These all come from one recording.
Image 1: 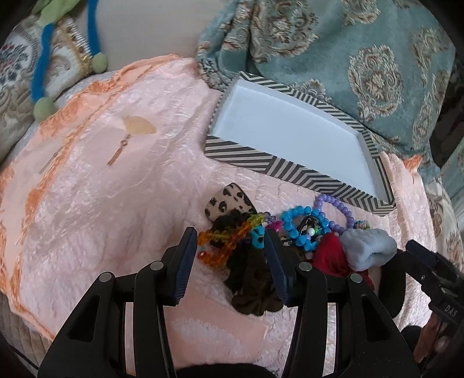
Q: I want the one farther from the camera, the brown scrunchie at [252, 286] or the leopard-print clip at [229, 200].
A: The leopard-print clip is farther.
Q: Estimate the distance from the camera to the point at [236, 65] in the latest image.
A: Roughly 33.7 centimeters from the viewpoint.
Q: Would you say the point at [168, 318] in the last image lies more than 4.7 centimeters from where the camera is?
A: Yes
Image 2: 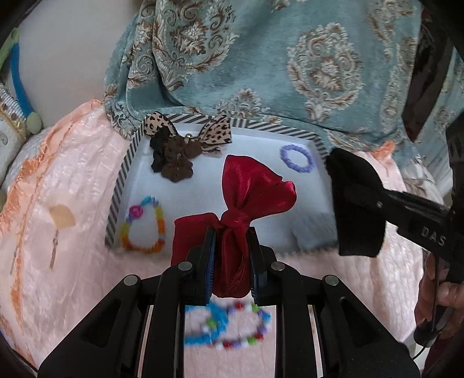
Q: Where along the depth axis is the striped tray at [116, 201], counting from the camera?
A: Somewhere near 18.4 centimeters.
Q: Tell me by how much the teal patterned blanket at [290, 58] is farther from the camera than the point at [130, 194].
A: Around 5.6 centimeters deeper.
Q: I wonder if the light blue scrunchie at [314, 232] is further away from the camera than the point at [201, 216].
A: Yes
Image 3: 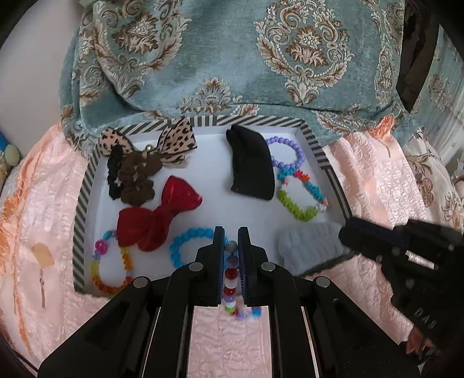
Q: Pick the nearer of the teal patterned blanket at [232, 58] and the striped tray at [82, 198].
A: The striped tray is nearer.
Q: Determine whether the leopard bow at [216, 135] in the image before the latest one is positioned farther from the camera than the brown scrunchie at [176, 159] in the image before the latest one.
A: Yes
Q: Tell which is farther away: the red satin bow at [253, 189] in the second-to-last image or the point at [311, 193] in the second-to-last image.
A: The point at [311, 193] in the second-to-last image is further away.
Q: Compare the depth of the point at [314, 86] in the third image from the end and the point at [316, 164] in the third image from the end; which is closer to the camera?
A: The point at [316, 164] in the third image from the end, I think.
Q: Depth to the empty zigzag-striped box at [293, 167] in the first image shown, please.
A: 19.3 centimeters.
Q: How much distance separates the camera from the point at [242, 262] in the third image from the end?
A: 12.9 centimeters or so.
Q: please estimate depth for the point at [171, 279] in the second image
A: Somewhere near 6.7 centimeters.
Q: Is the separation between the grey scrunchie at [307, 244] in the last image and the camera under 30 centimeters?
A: Yes
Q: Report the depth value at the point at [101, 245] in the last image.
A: Looks like 16.3 centimeters.
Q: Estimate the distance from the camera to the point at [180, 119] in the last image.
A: Roughly 20.9 centimeters from the viewpoint.
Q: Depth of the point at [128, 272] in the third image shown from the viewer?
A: Estimated at 15.8 centimeters.
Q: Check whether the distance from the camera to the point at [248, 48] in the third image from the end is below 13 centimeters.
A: No
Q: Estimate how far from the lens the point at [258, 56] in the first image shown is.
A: It's roughly 31.4 centimeters from the lens.
